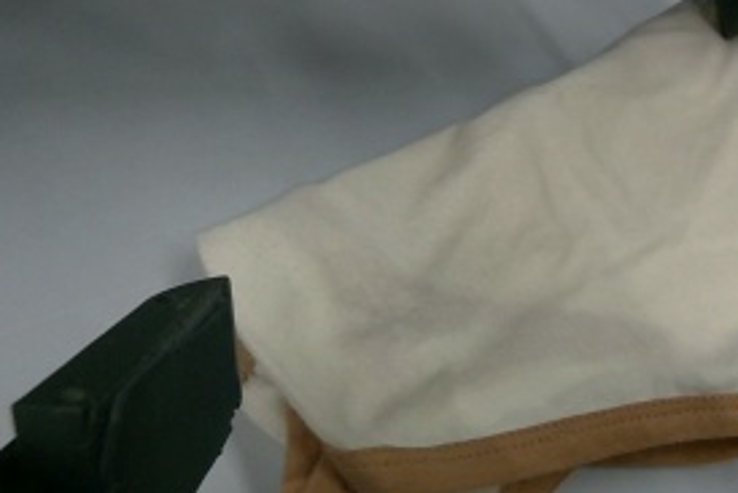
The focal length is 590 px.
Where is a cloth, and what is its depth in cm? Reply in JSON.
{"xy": [499, 289], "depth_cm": 17.7}
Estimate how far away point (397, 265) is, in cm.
17.3
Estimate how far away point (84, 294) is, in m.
0.165
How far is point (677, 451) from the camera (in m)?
0.174
